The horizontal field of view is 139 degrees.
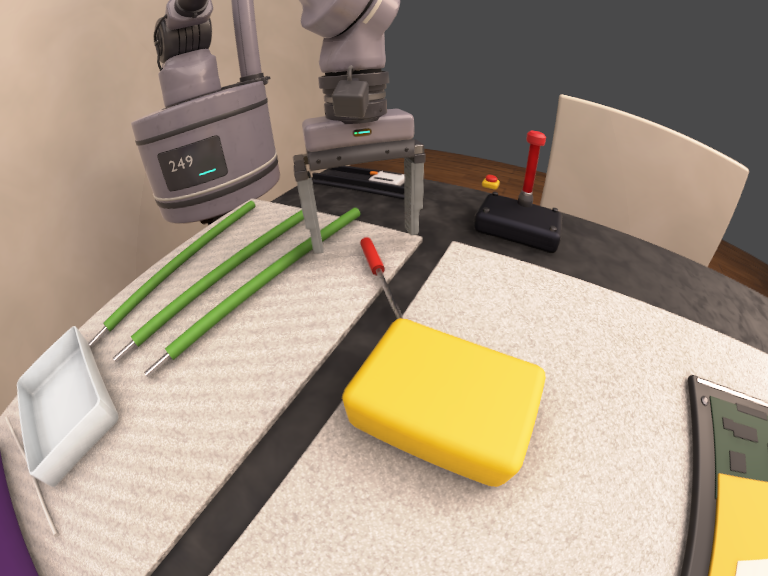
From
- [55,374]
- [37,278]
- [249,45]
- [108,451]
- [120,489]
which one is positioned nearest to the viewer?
[120,489]

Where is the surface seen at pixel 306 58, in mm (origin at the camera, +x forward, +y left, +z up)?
(1473, 453, 1342)

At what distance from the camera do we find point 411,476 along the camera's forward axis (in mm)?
199

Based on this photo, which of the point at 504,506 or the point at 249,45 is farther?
the point at 249,45

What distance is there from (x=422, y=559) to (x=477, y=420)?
10.4 centimetres

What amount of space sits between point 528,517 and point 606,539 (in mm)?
71

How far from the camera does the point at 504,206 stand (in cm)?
44.1

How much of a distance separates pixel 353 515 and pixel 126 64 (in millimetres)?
1466

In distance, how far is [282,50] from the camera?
1308 mm

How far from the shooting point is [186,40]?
0.420 m

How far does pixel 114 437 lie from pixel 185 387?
9.9 centimetres

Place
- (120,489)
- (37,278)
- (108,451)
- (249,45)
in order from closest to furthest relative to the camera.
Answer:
(120,489)
(108,451)
(249,45)
(37,278)

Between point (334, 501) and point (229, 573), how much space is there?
0.327 ft

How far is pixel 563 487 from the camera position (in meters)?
0.177

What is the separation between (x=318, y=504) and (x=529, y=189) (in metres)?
0.467

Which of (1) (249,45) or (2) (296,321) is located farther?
(1) (249,45)

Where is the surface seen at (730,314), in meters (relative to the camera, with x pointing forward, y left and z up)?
(0.286, -0.558, -0.043)

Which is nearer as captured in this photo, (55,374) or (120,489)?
(120,489)

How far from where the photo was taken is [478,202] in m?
0.527

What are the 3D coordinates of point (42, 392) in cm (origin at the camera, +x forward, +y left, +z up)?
(22.1, 44.6, -13.6)

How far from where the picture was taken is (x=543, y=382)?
7.91 inches

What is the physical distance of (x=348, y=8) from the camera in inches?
7.41

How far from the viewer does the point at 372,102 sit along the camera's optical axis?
0.261 metres
